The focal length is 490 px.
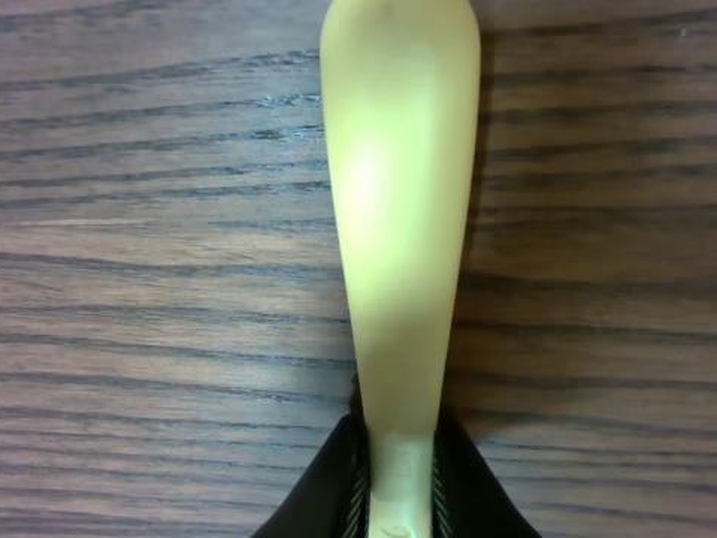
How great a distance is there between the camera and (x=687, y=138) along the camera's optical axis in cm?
6.7

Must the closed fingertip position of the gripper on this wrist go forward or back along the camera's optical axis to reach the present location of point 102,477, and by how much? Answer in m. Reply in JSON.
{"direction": "forward", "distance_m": 0.019}

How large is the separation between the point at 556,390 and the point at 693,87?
0.054 metres

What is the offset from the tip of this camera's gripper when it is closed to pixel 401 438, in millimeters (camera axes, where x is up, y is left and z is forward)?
(4, -1, -9)

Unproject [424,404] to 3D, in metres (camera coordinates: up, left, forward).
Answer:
(-0.023, -0.012, 0.083)

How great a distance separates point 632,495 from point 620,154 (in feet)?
0.228

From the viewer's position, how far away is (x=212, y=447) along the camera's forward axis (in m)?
0.105

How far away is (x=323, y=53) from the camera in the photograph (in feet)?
0.218

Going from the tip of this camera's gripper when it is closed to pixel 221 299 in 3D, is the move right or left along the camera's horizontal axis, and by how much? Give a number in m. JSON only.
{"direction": "left", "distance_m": 0.032}

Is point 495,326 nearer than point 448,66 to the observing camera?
No

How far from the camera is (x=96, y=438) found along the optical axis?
109 mm

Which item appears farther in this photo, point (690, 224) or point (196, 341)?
point (196, 341)

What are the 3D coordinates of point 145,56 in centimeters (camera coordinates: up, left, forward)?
(3.2, 3.2, 7.5)

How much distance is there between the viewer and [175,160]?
0.266ft

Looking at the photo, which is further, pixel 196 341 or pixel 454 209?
pixel 196 341

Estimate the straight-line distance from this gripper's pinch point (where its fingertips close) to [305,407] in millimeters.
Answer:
19

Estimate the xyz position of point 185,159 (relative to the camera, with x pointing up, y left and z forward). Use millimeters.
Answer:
(18, 28, 81)

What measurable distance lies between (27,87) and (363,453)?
3.23 inches

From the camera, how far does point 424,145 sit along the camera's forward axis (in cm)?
6.5

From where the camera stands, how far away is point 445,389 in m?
0.091

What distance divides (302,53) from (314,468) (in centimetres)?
6.1

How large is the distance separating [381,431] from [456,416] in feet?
0.054

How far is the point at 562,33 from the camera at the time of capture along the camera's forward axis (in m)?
0.065

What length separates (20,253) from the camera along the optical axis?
0.305 feet

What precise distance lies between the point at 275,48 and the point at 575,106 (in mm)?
45
